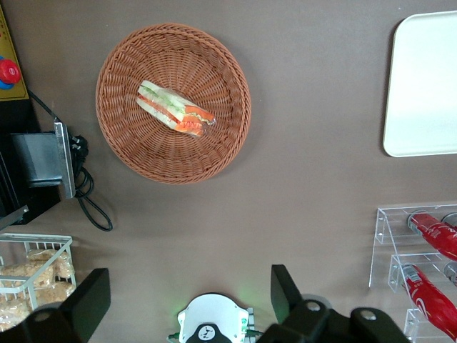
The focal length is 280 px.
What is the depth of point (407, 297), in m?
0.707
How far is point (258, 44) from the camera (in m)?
0.530
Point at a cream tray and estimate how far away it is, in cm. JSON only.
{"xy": [421, 86], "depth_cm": 54.1}
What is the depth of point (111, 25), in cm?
52.8
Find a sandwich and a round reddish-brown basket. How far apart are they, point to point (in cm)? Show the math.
Sandwich: at (173, 109), depth ~ 45.8 cm
Round reddish-brown basket: at (214, 64), depth ~ 52.5 cm
Offset across the image ~ 12.0 cm
Depth offset = 52.5 - 45.8 = 6.7 cm
Distance = sqrt(offset across the image**2 + depth offset**2) = sqrt(12.0**2 + 6.7**2) = 13.7 cm
